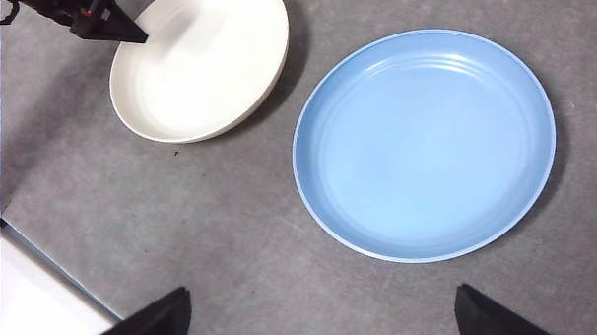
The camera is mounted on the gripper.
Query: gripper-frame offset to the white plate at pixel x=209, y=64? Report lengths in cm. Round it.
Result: 12 centimetres to the left, 3 centimetres up, 37 centimetres forward
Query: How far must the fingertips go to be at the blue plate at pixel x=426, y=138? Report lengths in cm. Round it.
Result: 27 centimetres
